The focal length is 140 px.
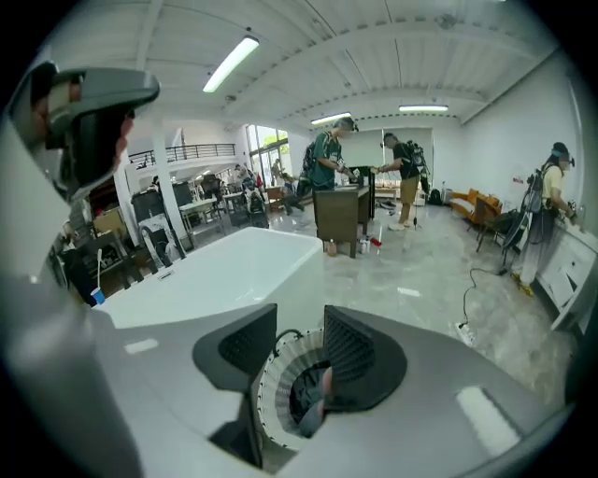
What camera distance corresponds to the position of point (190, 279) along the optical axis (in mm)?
743

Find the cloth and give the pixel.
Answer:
[308, 403]

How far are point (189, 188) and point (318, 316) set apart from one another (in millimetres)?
3483

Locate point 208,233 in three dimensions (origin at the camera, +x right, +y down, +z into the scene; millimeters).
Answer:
(-2183, -68, 2981)

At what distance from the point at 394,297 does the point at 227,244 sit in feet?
4.538

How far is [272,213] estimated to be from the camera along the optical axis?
4.137m

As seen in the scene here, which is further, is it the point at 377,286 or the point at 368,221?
the point at 368,221

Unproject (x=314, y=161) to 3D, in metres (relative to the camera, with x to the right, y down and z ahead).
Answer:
(0.160, -0.947, 1.637)

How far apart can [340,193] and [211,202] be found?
8.182ft

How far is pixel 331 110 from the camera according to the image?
3029 mm

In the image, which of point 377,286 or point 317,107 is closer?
point 377,286

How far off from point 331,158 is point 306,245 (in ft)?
4.360

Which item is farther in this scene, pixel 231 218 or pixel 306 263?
pixel 231 218

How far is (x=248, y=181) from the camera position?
8.791 feet

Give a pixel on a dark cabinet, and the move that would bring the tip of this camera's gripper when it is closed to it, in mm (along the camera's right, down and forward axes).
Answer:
[338, 215], offset (404, -284, 1368)

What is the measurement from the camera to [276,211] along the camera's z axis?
4.288 meters

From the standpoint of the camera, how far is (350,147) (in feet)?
14.882

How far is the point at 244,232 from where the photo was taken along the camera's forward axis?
43.12 inches

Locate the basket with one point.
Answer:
[271, 387]

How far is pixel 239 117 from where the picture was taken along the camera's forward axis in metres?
2.721
